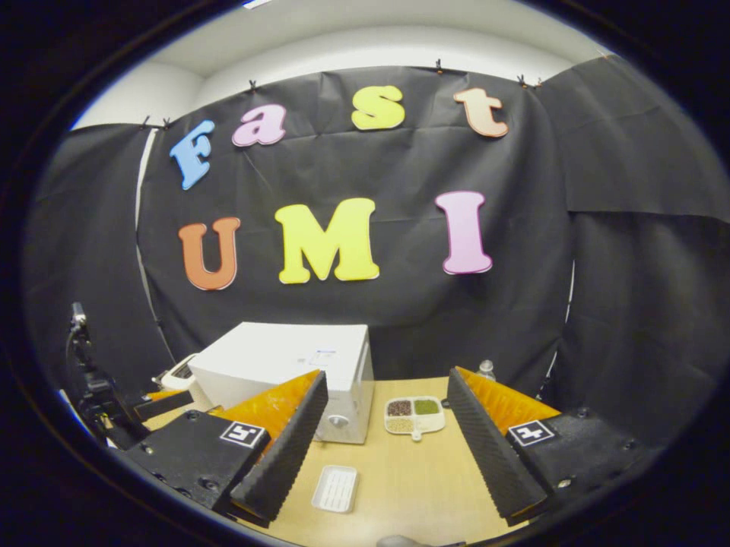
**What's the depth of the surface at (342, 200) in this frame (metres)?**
0.805 m.

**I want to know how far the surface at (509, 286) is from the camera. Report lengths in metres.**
0.768 m.

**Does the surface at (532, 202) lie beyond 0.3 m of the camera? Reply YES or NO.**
YES.

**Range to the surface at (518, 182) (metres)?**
0.694 m.

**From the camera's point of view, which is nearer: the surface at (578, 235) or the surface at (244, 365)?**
The surface at (244, 365).

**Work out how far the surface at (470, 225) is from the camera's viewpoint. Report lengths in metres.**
0.753 m.

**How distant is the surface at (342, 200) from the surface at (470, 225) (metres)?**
0.446 m.

